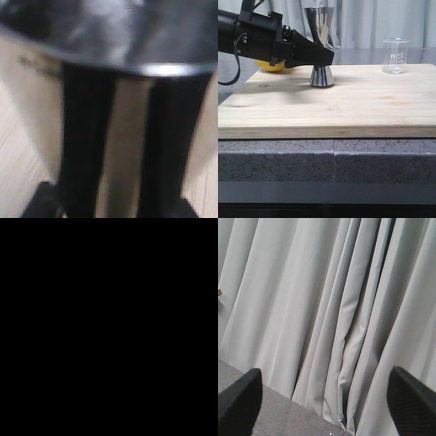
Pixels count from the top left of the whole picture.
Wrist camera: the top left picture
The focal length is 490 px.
**Question:** Find the distance between the jigger seen at (136, 50) and the camera.
**Answer:** 0.102 meters

**Question:** Estimate how far from the lens the point at (109, 142) is.
**Answer:** 0.071 meters

**Question:** Does the point at (24, 178) sit beyond the 0.5 meters mark from the camera?
**Answer:** no

**Question:** How far back from the lens is the point at (113, 193)?
**Answer:** 0.084 meters

**Question:** How far back from the lens is the point at (131, 52)?
**Answer:** 0.102 meters

